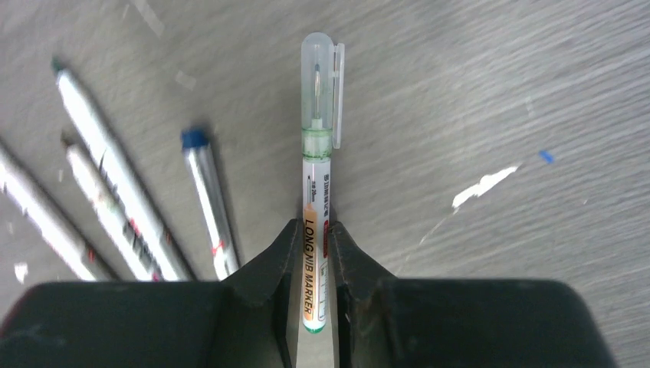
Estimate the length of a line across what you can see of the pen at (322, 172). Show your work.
True size ≈ 12.9 cm
Endpoints: (322, 33), (322, 329)
Apparent size = 329 - 33 = 296 px
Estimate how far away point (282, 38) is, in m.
0.12
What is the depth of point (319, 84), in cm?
12.1
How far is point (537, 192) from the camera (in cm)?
14.0
